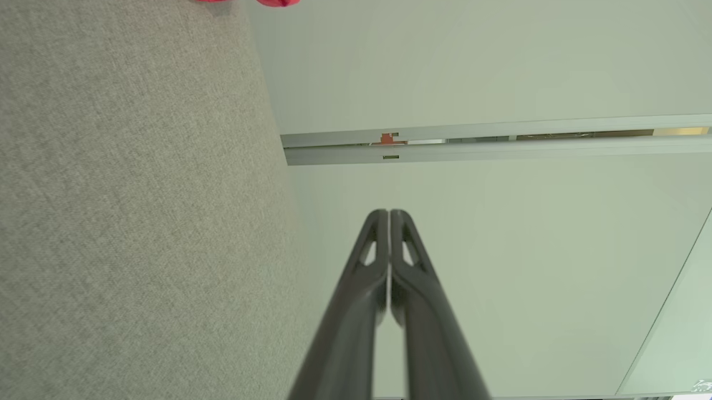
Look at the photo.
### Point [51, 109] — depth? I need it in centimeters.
15.3 centimeters

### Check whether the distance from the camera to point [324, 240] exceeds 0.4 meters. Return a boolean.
true

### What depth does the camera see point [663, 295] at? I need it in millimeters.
896 millimeters

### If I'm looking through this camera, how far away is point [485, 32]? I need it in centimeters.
60.6 centimeters

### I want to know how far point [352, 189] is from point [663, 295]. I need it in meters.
0.916 meters

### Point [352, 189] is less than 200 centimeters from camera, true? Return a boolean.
true

